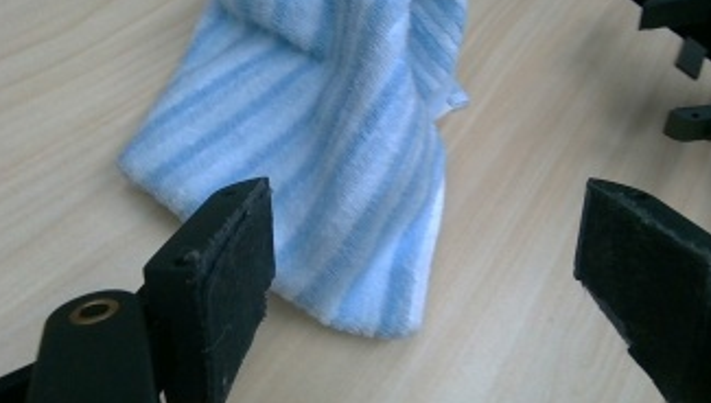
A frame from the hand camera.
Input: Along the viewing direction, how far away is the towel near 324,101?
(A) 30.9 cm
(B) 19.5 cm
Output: (B) 19.5 cm
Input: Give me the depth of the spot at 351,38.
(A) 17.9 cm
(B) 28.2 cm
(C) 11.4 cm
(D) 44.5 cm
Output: (A) 17.9 cm
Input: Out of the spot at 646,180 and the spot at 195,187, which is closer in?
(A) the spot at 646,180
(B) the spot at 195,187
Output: (B) the spot at 195,187
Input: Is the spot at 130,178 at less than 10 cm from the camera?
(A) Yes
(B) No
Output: (B) No
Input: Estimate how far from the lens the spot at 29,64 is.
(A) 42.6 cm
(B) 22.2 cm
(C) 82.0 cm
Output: (B) 22.2 cm
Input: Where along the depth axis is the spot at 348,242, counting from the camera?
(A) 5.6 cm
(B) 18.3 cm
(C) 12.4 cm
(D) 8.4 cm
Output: (B) 18.3 cm
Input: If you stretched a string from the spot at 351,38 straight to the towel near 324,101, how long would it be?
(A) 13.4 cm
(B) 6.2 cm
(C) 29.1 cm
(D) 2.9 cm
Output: (D) 2.9 cm
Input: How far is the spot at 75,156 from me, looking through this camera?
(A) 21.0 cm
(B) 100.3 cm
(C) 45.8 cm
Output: (A) 21.0 cm
